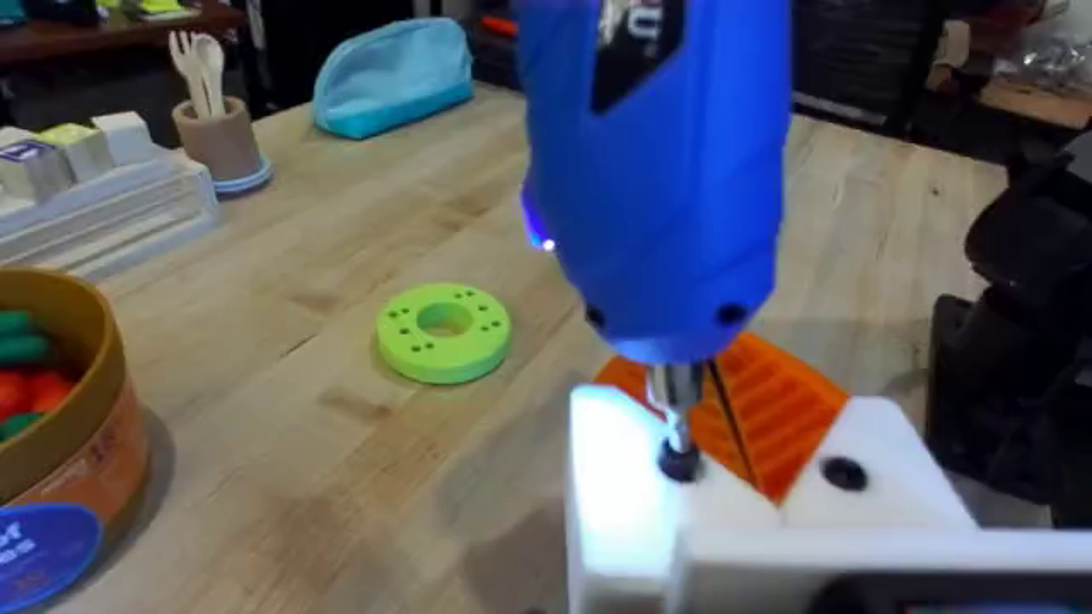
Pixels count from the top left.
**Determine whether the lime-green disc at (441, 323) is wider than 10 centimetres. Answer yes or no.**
no

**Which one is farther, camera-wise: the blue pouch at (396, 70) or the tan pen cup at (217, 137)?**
the blue pouch

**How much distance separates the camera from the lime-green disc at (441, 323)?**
43.4 centimetres

